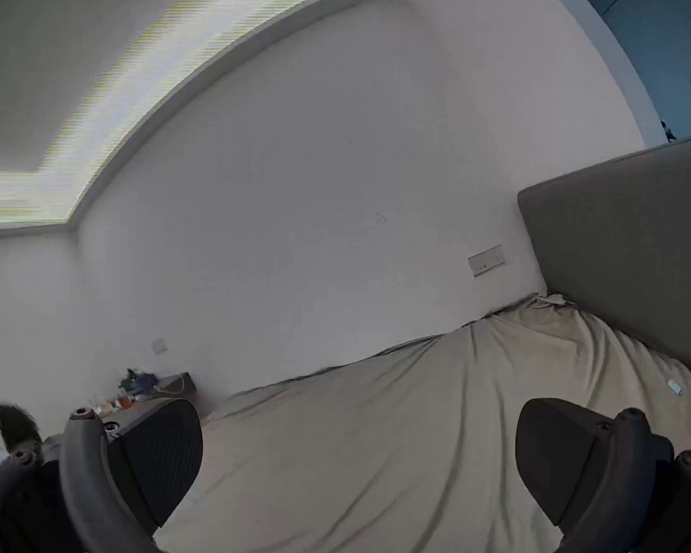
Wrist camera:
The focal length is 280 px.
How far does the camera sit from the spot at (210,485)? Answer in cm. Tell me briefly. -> About 75 centimetres.
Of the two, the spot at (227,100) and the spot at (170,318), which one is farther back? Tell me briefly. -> Farther: the spot at (170,318)
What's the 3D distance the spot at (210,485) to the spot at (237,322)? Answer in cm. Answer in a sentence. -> That's roughly 94 centimetres.
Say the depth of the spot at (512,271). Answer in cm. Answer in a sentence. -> The spot at (512,271) sits about 121 centimetres away.
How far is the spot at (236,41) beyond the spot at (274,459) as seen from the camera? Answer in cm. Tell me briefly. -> Close to 31 centimetres.
